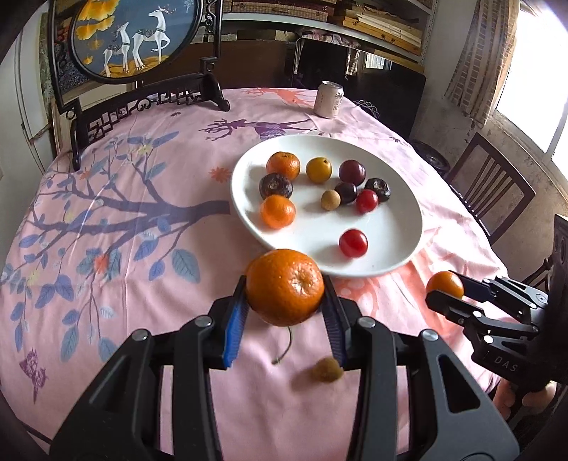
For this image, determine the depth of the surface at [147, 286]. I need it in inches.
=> 7.1 in.
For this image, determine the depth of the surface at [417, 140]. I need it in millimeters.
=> 1288 mm.
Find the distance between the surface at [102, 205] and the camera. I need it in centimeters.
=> 23.5 cm.
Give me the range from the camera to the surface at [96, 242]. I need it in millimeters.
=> 198 mm.
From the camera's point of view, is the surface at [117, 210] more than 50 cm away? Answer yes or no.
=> No.
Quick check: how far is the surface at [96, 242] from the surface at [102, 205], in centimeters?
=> 6.9 cm.
